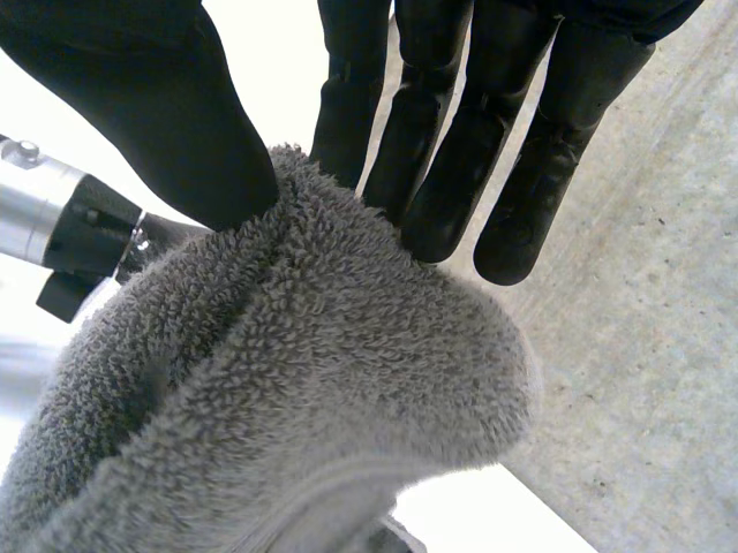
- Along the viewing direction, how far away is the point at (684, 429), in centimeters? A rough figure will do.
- 58 centimeters
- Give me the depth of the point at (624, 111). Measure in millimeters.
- 670 millimeters
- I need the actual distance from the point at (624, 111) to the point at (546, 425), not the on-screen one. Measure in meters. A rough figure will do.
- 0.48 meters
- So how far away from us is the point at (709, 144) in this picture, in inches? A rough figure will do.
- 24 inches
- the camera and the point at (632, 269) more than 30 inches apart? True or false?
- false
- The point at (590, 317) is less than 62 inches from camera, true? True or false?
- true
